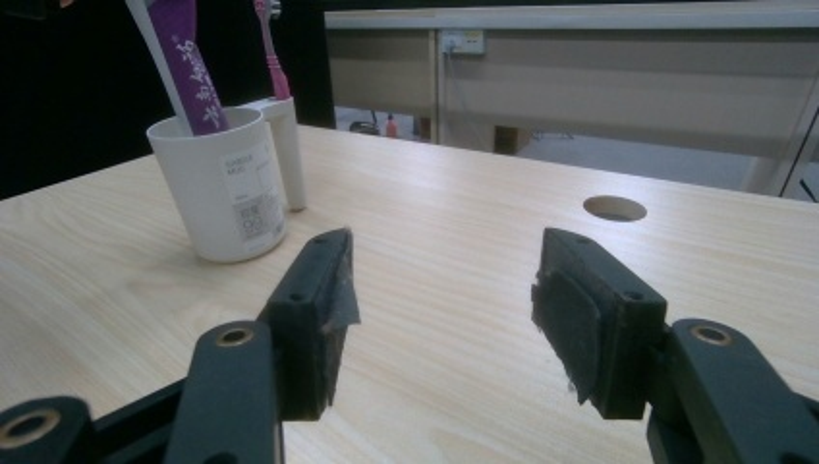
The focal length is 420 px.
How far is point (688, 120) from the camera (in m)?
1.325
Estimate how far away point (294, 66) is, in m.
1.328
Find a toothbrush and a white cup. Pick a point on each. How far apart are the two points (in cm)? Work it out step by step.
Toothbrush: at (277, 87), depth: about 33.5 cm
White cup: at (221, 167), depth: about 27.1 cm
Gap in the image plane: about 7.5 cm
Depth gap = 33.5 - 27.1 = 6.4 cm
Total distance = sqrt(gap in the image plane^2 + depth gap^2) = sqrt(7.5^2 + 6.4^2) = 9.9 cm
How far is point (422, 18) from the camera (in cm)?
157.4
